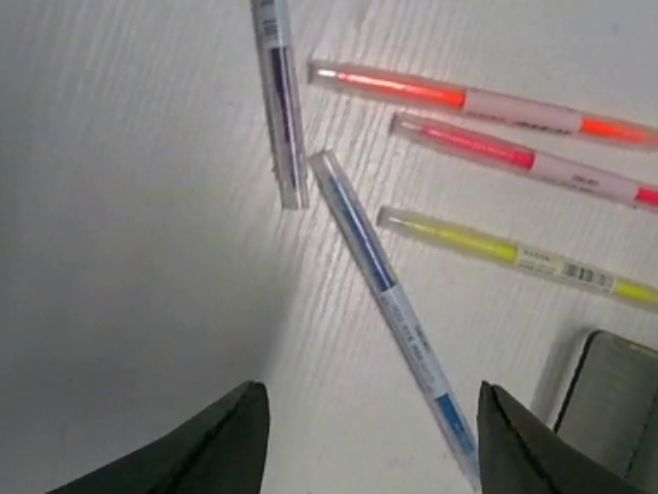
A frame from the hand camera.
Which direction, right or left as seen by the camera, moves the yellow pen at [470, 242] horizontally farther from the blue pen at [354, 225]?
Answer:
right
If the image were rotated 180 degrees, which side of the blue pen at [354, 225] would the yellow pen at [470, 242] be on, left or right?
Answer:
left
